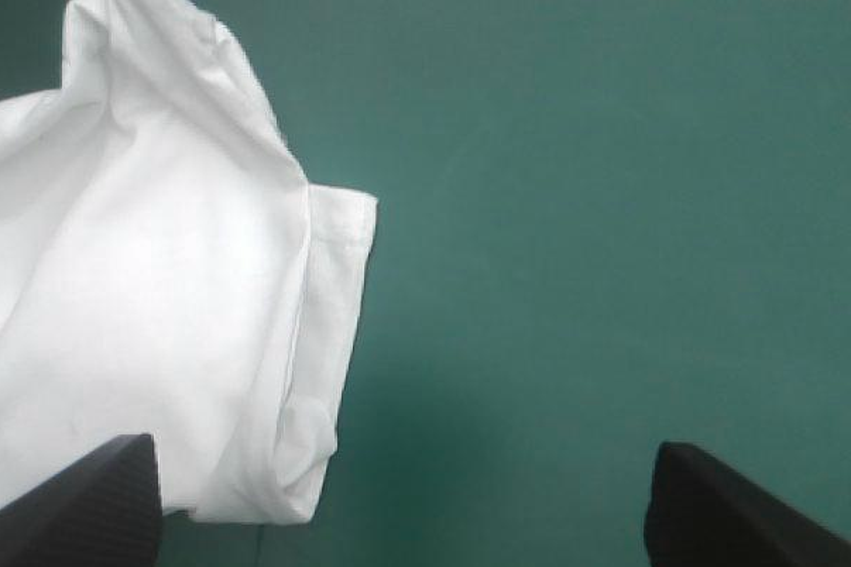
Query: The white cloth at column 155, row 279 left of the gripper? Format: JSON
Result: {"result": true}
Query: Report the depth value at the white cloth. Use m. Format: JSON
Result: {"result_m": 0.267}
